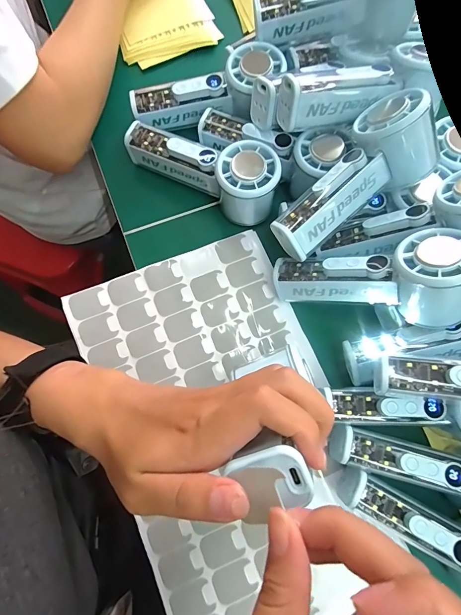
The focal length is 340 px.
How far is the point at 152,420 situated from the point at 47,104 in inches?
10.66

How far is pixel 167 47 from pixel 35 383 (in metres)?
0.386

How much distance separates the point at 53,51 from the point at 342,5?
0.874ft

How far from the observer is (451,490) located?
0.259 metres

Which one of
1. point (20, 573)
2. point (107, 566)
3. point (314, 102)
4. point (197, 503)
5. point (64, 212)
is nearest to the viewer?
point (197, 503)

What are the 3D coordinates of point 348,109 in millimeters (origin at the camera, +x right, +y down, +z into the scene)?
(102, -171, 292)

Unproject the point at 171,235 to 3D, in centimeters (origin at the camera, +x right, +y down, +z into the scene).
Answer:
(-6.3, -7.7, 36.2)

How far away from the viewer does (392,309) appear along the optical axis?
0.989 feet

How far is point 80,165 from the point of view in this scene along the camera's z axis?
1.576 feet

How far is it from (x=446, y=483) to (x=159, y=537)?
23.2 cm

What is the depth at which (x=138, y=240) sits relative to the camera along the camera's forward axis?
353 mm

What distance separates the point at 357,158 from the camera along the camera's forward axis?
0.889 ft

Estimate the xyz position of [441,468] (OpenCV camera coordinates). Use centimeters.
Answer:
(16.1, 12.2, 25.8)

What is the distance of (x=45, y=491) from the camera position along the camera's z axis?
223 mm

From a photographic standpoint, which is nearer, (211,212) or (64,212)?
(211,212)

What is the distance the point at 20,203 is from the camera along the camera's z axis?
18.43 inches

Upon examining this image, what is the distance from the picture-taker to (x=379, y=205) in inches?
12.20

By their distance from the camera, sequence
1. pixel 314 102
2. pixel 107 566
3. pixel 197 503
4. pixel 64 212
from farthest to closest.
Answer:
1. pixel 64 212
2. pixel 107 566
3. pixel 314 102
4. pixel 197 503

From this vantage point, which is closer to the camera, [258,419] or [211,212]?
[258,419]

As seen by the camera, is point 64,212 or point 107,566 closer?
point 107,566

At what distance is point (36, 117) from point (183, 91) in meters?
0.137

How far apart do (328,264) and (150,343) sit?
6.85 inches

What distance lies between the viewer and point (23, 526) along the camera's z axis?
19.6 centimetres
